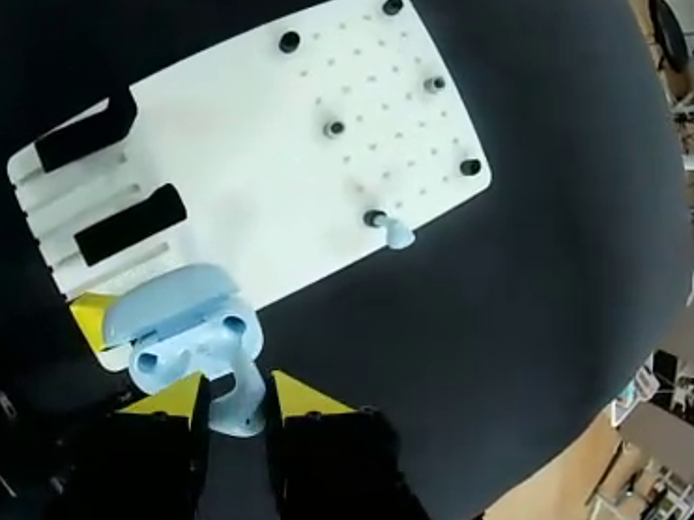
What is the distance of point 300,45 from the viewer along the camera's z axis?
0.726 feet

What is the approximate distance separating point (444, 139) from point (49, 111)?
0.264 meters

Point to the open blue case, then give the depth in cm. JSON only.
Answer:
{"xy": [171, 320], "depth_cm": 12.0}

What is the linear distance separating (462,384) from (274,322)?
0.168m

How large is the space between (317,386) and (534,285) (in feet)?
0.649

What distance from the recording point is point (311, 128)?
232mm

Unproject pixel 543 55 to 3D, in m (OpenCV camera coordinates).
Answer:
(0.185, -0.171, 0.286)

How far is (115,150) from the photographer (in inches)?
7.79

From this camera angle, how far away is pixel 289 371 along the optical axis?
260 millimetres

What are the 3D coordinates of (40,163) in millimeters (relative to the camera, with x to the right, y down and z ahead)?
(-184, -58, 183)

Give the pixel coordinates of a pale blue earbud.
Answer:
(238,412)

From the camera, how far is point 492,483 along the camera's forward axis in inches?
13.95

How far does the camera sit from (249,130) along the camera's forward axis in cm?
22.1

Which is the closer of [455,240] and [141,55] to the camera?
[141,55]

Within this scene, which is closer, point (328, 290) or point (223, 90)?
point (223, 90)

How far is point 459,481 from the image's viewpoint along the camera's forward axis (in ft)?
1.102

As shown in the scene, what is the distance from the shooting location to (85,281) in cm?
20.4

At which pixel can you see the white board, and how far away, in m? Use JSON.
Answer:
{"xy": [279, 133], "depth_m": 0.226}

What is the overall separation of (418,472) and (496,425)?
3.33 inches

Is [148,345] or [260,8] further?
[260,8]
